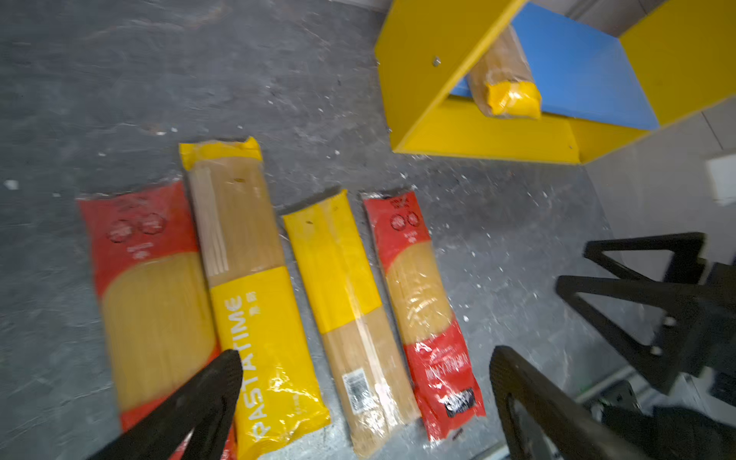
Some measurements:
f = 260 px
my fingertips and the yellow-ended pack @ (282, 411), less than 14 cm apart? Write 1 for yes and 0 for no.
0
